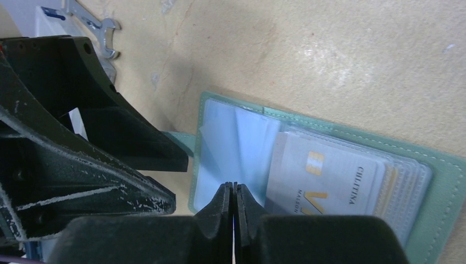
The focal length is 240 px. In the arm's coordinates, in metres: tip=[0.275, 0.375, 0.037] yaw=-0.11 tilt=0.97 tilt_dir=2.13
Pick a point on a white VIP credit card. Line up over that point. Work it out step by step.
White VIP credit card: pixel (327, 174)
Where the gripper would land: (255, 186)
Offset right in the image ≈ 0.052 m
Offset up in the image ≈ 0.016 m
Image right, in the arm's axes = (cos(yaw), sin(yaw)) = (cos(-0.11), sin(-0.11)) = (0.994, -0.110)
Image up, in the arm's axes = (-sin(yaw), cos(yaw)) = (0.110, 0.994)
Move = offset right × image right + offset up × image up = 0.052 × (0.994, -0.110) + 0.016 × (0.110, 0.994) = (0.053, 0.010) m
New position = tip + move = (0.275, 0.375) + (0.053, 0.010) = (0.328, 0.385) m
Length of the move = √(0.053² + 0.010²) = 0.054 m
Lined up already (within 0.02 m)? 0.054 ≥ 0.02, so no
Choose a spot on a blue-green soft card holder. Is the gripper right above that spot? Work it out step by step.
Blue-green soft card holder: pixel (440, 207)
Where the gripper would land: (255, 186)
Offset right in the image ≈ 0.097 m
Offset up in the image ≈ 0.006 m (measured in the arm's xy plane; from this camera angle, the point appears below the landing spot)
Image right, in the arm's axes = (cos(yaw), sin(yaw)) = (cos(-0.11), sin(-0.11)) = (0.994, -0.110)
Image up, in the arm's axes = (-sin(yaw), cos(yaw)) = (0.110, 0.994)
Move = offset right × image right + offset up × image up = 0.097 × (0.994, -0.110) + 0.006 × (0.110, 0.994) = (0.097, -0.005) m
New position = tip + move = (0.275, 0.375) + (0.097, -0.005) = (0.372, 0.370) m
Length of the move = √(0.097² + (-0.005)²) = 0.097 m
Lined up (within 0.02 m)? 0.097 ≥ 0.02, so no
